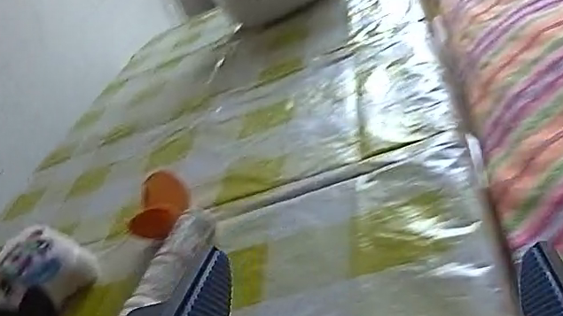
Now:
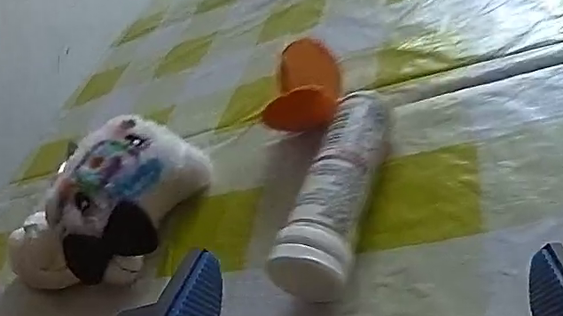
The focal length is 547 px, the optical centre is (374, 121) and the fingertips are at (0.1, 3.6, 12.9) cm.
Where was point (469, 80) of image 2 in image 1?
[277, 197]
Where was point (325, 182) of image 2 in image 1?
[156, 270]
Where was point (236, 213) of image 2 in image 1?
[113, 297]
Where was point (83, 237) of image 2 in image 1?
[6, 311]
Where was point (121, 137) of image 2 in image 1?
[32, 241]
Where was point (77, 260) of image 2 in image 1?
out of view
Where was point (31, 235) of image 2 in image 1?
out of view
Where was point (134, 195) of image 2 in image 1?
[41, 282]
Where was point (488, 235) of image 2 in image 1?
[261, 305]
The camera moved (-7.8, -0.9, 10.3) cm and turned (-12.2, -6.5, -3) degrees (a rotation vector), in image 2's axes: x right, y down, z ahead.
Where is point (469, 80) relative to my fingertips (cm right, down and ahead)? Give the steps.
Same point in image 1: (277, 197)
Lens distortion: small
Without the rotation = (277, 197) rotated by (12.2, 6.5, 3) degrees = (340, 76)
Shift in x = 340 − 469 = -129 px
Pixels from centre = 340 − 374 = -34 px
Depth = (focal length × move right − pixels from centre × move ahead) ÷ shift = (547 × (-7.8) − (-34) × 10.3) ÷ (-129) = (-4266.6 − (-350.2)) ÷ (-129) = -3916.4 ÷ (-129) = 30.4 cm
Right of the camera = (x − centre x) × depth ÷ focal length = (469 − 374) × 30.4 ÷ 547 = 5.3 cm
Down from the camera = (y − centre y) × depth ÷ focal length = (80 − 121) × 30.4 ÷ 547 = -2.3 cm
From the fingertips = (right, down, depth) − fingertips = (5.3, -2.3, 30.4) − (0.1, 3.6, 12.9) = (5.2, -5.9, 17.5) cm
Between the fingers? no
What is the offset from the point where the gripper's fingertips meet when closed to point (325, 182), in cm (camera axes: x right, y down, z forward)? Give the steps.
Same point in image 1: (156, 270)
Lens distortion: too large to triangulate
Depth ≈ 23.1 cm
Right of the camera = (x − centre x) × depth ÷ focal length = (325 − 374) × 23.1 ÷ 547 = -2.1 cm
Down from the camera = (y − centre y) × depth ÷ focal length = (182 − 121) × 23.1 ÷ 547 = 2.6 cm
From the fingertips = (right, down, depth) − fingertips = (-2.1, 2.6, 23.1) − (0.1, 3.6, 12.9) = (-2.2, -1.0, 10.2) cm
Between the fingers? no
